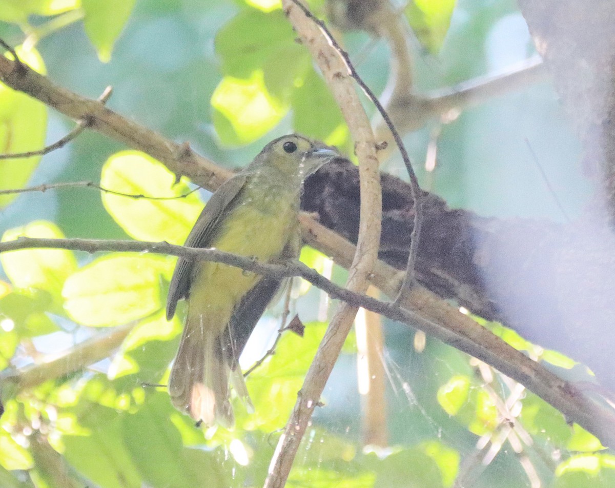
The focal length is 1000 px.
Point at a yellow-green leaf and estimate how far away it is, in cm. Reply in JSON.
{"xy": [115, 289], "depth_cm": 49.6}
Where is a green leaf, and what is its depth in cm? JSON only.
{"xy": [255, 74], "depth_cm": 56.9}
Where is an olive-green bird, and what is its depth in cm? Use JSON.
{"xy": [228, 287], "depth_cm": 53.7}
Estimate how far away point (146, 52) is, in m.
0.610
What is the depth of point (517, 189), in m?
0.553
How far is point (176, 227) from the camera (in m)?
0.526
